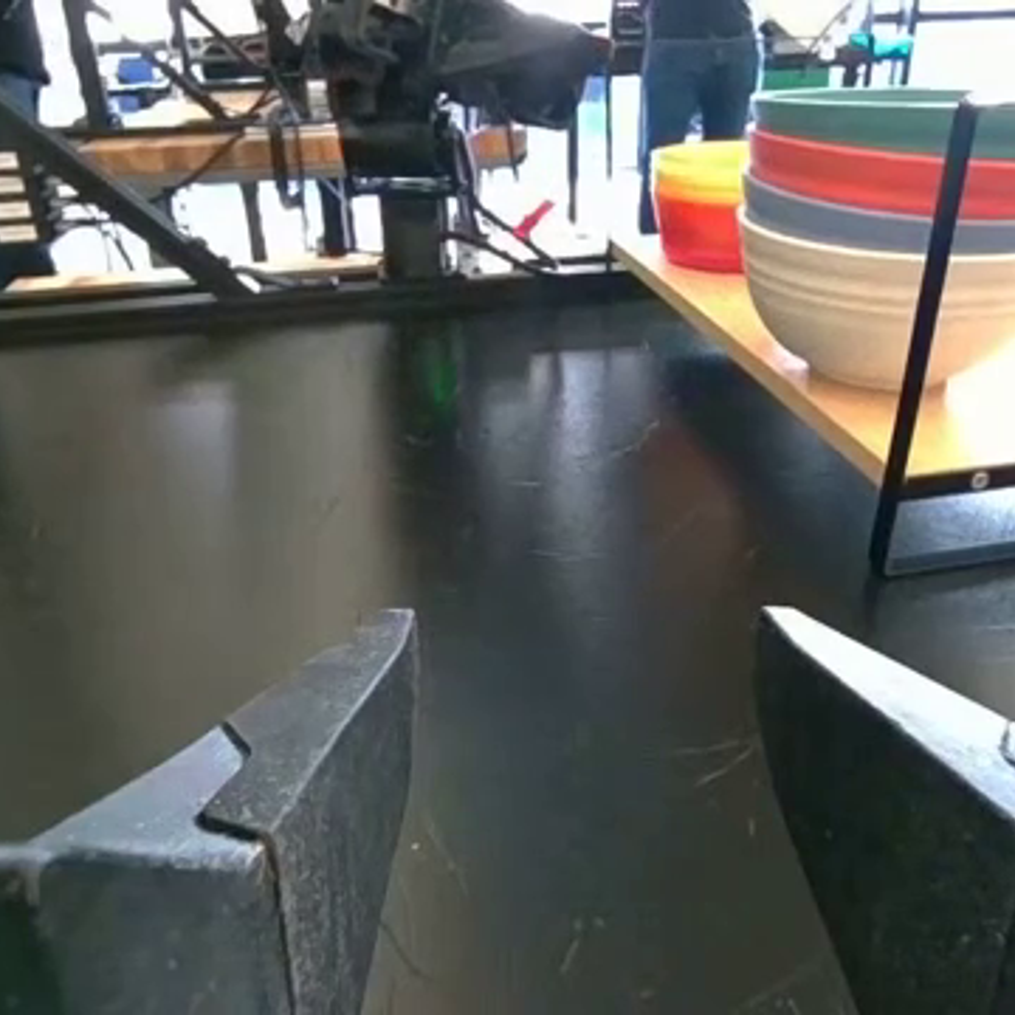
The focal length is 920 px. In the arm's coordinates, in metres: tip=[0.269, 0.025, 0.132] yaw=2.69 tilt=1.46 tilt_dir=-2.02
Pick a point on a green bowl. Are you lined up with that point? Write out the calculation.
Green bowl: pixel (872, 117)
Spot straight below the gripper: below the image
Offset right in the image: about 0.127 m
Offset up in the image: about 0.292 m
Image right, in the arm's axes = (cos(yaw), sin(yaw)) = (cos(2.69), sin(2.69)) = (-0.900, 0.436)
Image up, in the arm's axes = (-sin(yaw), cos(yaw)) = (-0.436, -0.900)
Move = offset right * image right + offset up * image up = 0.127 * (-0.900, 0.436) + 0.292 * (-0.436, -0.900) = (-0.242, -0.207) m
Target = tip + move = (0.269, 0.025) + (-0.242, -0.207) = (0.027, -0.182) m
Length of the move = sqrt((-0.242)^2 + (-0.207)^2) = 0.318 m
Lined up (within 0.02 m)? 0.318 >= 0.02, so no
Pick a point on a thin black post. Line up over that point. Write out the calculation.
Thin black post: pixel (960, 145)
Spot straight below the gripper: below the image
Offset right in the image: about 0.139 m
Offset up in the image: about 0.238 m
Image right, in the arm's axes = (cos(yaw), sin(yaw)) = (cos(2.69), sin(2.69)) = (-0.900, 0.436)
Image up, in the arm's axes = (-sin(yaw), cos(yaw)) = (-0.436, -0.900)
Move = offset right * image right + offset up * image up = 0.139 * (-0.900, 0.436) + 0.238 * (-0.436, -0.900) = (-0.229, -0.154) m
Target = tip + move = (0.269, 0.025) + (-0.229, -0.154) = (0.040, -0.129) m
Length of the move = sqrt((-0.229)^2 + (-0.154)^2) = 0.276 m
Already lined up (within 0.02 m)? 0.276 >= 0.02, so no
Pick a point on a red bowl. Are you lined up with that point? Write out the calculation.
Red bowl: pixel (866, 179)
Spot straight below the gripper: below the image
Offset right in the image: about 0.129 m
Offset up in the image: about 0.294 m
Image right, in the arm's axes = (cos(yaw), sin(yaw)) = (cos(2.69), sin(2.69)) = (-0.900, 0.436)
Image up, in the arm's axes = (-sin(yaw), cos(yaw)) = (-0.436, -0.900)
Move = offset right * image right + offset up * image up = 0.129 * (-0.900, 0.436) + 0.294 * (-0.436, -0.900) = (-0.244, -0.208) m
Target = tip + move = (0.269, 0.025) + (-0.244, -0.208) = (0.025, -0.183) m
Length of the move = sqrt((-0.244)^2 + (-0.208)^2) = 0.321 m
Lined up (within 0.02 m)? 0.321 >= 0.02, so no
